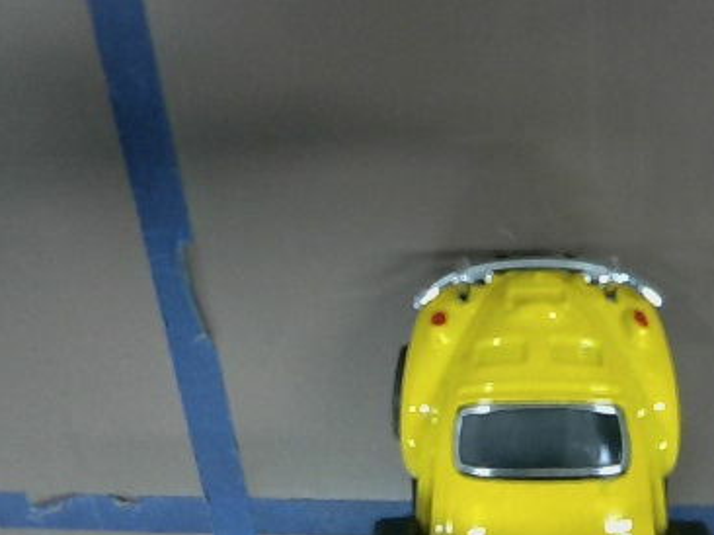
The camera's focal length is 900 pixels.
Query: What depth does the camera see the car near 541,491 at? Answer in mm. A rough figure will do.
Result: 133
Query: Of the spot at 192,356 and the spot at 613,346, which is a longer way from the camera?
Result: spot at 192,356
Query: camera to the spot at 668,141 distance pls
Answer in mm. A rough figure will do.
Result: 148
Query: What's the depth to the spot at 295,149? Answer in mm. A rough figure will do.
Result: 165
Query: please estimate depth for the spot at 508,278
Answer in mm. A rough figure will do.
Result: 151
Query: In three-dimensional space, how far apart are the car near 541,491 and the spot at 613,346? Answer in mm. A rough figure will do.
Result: 26
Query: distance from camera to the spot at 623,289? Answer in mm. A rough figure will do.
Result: 150
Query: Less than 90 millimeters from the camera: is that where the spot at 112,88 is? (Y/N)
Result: N
